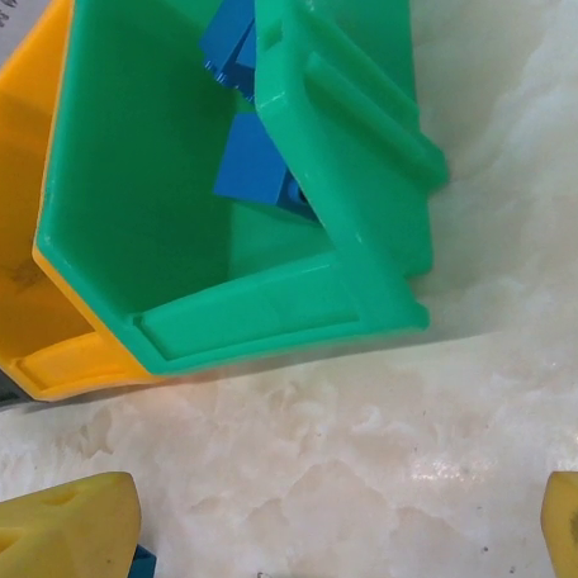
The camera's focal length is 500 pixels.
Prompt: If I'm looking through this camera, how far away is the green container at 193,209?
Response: roughly 216 mm

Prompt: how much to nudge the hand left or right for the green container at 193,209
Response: left 63 mm

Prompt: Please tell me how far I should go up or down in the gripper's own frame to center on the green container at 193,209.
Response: up 18 mm

